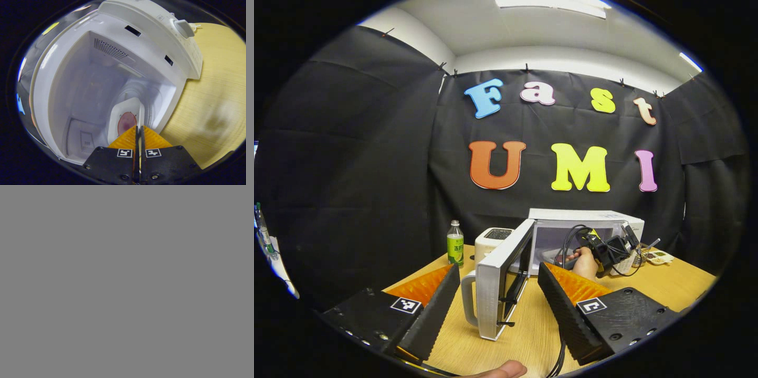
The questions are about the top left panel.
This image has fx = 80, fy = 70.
* **point <189, 80> distance from lens:** 0.153 m.
* **point <193, 60> range from camera:** 0.089 m.
* **viewer distance to point <134, 141>:** 0.088 m.
* **point <193, 60> → point <184, 117> length:** 0.136 m.
* **point <197, 140> depth:** 0.080 m.
* **point <188, 146> distance to camera:** 0.092 m.
* **camera depth of point <147, 124>:** 0.156 m.
